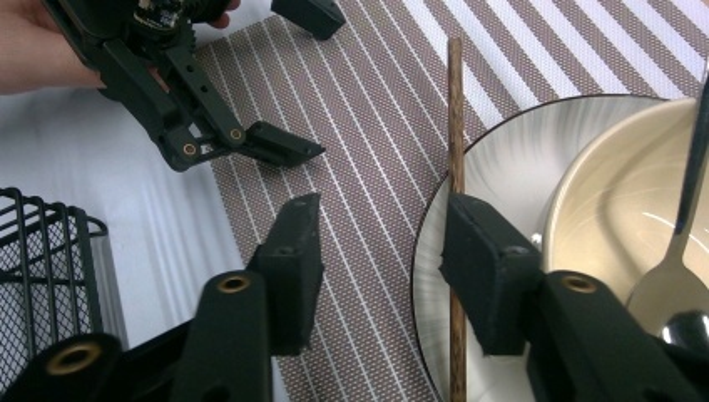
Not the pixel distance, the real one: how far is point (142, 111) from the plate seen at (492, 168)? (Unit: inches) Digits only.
6.3
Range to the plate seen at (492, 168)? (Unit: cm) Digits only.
17.7
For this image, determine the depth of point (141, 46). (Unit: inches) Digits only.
6.1
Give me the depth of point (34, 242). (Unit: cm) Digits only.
20.1
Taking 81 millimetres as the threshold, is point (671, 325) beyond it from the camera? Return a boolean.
True
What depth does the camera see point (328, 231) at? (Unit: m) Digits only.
0.195
